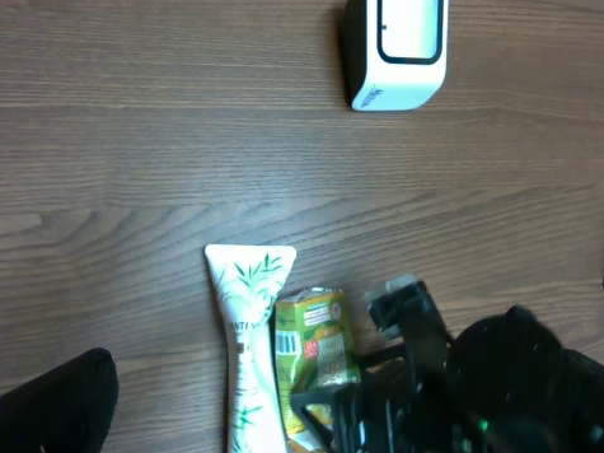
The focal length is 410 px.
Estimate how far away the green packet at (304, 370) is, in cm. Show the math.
Actual size ≈ 6.9 cm
Edge pixels: (277, 374), (354, 365)
Size in the image = √((354 - 277)² + (374 - 365)²) = 78 px
Depth = focal length × actual size / size in the image = 410 × 6.9 / 78 = 36.3 cm
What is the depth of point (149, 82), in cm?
36.3
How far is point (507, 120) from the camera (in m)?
0.511
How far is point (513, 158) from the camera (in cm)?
50.6
